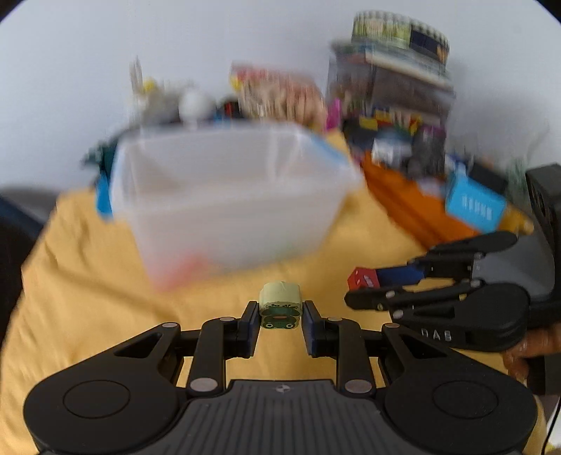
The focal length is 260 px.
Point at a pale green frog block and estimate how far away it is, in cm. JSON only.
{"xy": [281, 308], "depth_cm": 14.3}
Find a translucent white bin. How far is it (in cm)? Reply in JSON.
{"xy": [224, 203], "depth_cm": 21.4}
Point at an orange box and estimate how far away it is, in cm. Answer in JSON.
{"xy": [414, 203], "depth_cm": 43.0}
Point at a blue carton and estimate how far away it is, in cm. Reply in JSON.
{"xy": [477, 207], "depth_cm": 31.3}
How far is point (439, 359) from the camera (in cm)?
6.3
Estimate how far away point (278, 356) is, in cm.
24.0
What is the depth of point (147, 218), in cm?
20.0
